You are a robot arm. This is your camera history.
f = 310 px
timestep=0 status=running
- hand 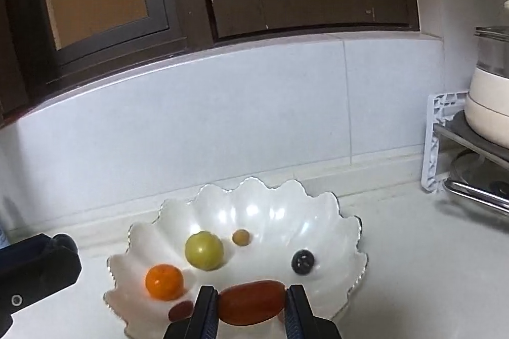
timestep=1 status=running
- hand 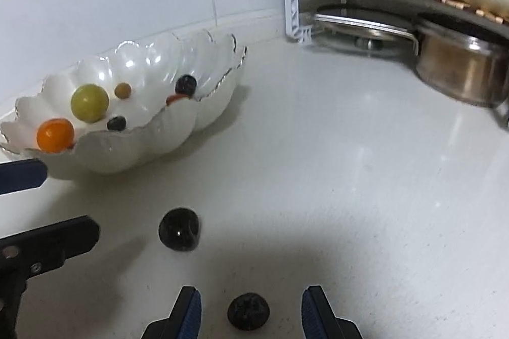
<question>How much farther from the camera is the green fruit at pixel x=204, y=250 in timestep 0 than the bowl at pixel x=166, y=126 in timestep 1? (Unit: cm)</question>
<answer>14.6</answer>
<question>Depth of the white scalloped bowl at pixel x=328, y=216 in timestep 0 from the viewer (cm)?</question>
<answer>36.6</answer>
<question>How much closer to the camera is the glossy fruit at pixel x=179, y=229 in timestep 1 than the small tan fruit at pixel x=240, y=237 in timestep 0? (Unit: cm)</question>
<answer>21.8</answer>
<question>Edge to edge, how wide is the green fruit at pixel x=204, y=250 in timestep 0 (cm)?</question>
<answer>4.9</answer>
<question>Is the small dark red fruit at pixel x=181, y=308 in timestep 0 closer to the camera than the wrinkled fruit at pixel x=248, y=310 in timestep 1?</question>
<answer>No</answer>
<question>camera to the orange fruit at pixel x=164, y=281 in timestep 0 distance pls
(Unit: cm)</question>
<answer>33.6</answer>
